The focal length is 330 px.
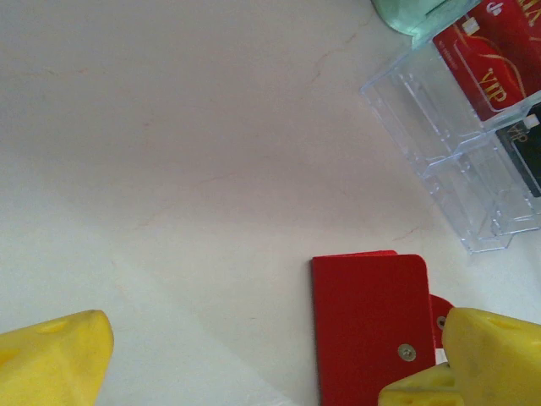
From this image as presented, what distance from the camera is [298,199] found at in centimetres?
23.4

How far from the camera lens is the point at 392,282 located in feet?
0.62

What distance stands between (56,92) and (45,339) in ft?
0.47

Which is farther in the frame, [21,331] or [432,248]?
[432,248]

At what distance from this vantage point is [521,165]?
0.993 feet

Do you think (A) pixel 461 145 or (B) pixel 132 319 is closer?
(B) pixel 132 319

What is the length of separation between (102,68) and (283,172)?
125mm

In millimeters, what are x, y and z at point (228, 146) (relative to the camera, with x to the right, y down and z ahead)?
(-27, -36, 213)

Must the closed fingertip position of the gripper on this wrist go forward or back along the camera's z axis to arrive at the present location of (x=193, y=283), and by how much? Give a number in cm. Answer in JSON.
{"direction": "forward", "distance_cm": 9.5}

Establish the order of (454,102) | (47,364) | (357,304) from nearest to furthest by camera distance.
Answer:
(47,364) → (357,304) → (454,102)

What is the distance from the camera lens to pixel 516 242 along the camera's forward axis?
37.4 centimetres

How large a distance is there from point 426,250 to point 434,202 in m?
0.05

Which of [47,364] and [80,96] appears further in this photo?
[80,96]

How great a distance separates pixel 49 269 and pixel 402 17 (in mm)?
340

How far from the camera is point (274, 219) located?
0.22 meters

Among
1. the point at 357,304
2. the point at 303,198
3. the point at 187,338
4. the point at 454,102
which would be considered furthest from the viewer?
the point at 454,102

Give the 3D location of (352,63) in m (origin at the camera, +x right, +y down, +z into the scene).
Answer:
(0.071, -0.120, 0.286)

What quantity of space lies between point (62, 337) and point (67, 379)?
0.01 m

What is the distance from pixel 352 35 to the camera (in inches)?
11.46

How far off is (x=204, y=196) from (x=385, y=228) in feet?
0.51

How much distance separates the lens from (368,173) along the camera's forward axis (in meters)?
0.27

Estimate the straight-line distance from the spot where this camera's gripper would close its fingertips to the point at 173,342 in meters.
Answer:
0.11

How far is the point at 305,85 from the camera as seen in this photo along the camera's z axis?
25.4 centimetres

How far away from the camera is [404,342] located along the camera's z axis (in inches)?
7.16

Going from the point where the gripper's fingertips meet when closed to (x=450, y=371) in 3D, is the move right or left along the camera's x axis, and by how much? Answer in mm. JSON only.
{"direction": "right", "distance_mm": 79}

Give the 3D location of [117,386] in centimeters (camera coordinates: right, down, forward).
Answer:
(-7.5, 9.0, 16.2)

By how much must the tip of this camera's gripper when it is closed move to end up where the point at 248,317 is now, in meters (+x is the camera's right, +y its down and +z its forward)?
(-0.015, 0.035, 0.108)
